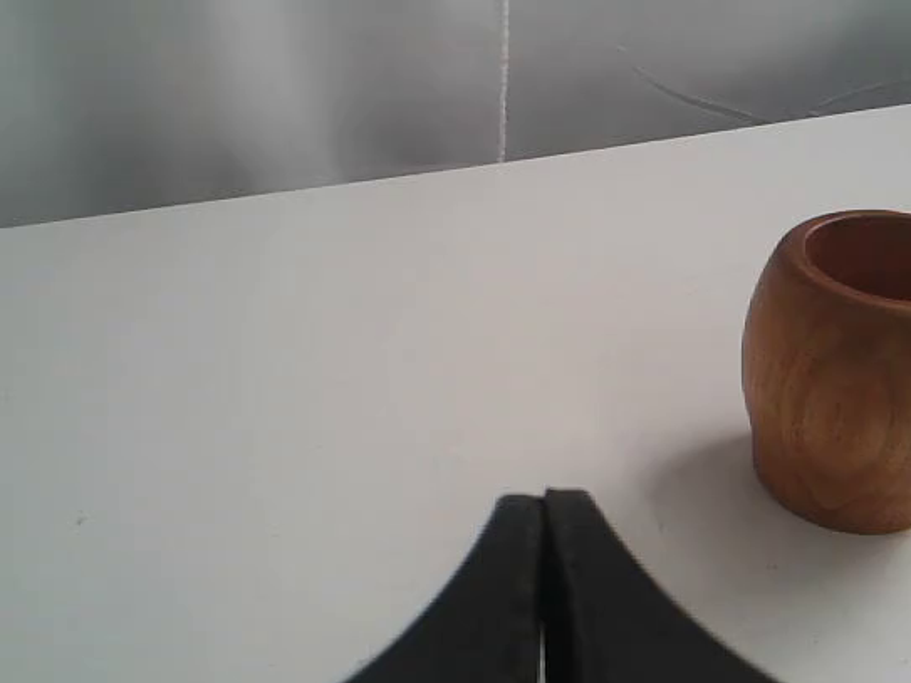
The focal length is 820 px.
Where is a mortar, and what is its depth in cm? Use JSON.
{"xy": [881, 370], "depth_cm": 27.4}
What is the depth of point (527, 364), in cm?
43.6
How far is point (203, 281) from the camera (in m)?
0.537
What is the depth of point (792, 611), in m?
0.309
